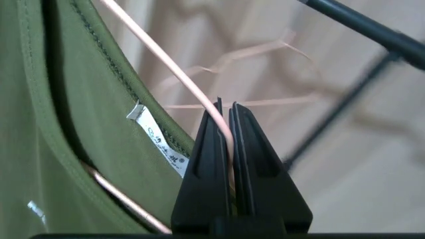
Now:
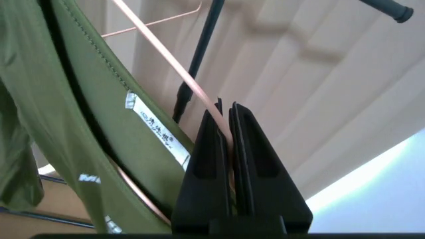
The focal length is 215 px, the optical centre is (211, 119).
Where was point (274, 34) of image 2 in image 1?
[381, 128]
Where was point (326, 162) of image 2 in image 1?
out of view
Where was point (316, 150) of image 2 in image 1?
out of view
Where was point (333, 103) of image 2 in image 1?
out of view
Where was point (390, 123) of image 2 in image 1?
out of view
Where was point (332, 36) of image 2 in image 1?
out of view
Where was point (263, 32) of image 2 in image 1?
[369, 125]
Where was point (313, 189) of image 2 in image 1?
out of view
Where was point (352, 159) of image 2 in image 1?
out of view
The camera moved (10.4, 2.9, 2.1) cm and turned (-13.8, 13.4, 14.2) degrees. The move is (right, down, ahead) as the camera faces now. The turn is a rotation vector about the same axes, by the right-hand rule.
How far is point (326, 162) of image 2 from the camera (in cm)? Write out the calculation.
In image 1: out of view, so can't triangulate
Estimated depth ≈ 85.1 cm
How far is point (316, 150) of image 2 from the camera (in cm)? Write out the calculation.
In image 1: out of view, so can't triangulate
Estimated depth ≈ 81.1 cm
